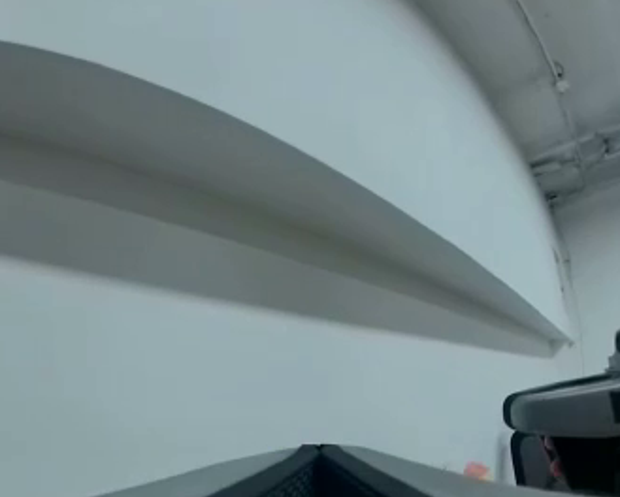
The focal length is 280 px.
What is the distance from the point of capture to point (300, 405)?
404 mm

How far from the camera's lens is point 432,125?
688 mm

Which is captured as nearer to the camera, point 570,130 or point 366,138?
point 366,138

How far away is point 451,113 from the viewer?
87.1 cm

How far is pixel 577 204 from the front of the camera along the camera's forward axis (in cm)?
245.1

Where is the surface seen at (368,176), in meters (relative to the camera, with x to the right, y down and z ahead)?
(0.083, -0.106, 0.410)

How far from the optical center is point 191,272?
386 millimetres

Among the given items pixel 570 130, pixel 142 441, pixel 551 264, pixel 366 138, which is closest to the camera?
pixel 142 441

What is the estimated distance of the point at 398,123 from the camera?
1.802 ft

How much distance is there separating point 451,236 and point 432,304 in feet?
0.891

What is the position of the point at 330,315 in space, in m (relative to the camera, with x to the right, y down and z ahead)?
(0.037, 0.121, 0.503)

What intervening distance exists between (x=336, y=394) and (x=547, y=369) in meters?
1.925

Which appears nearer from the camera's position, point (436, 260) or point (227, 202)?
point (227, 202)

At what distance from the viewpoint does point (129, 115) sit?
0.939 feet

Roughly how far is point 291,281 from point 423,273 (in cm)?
38.9

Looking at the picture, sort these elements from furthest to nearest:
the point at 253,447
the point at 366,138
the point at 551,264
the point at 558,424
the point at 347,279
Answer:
1. the point at 551,264
2. the point at 347,279
3. the point at 366,138
4. the point at 253,447
5. the point at 558,424

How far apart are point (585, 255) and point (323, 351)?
131.52 inches

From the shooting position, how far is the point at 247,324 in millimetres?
406

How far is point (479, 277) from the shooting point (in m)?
0.677

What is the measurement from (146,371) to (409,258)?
54.4cm

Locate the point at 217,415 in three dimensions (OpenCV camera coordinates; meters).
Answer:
(-0.129, 0.220, 0.331)

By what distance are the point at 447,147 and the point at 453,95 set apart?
0.499m

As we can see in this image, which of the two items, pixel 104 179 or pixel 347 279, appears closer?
pixel 104 179
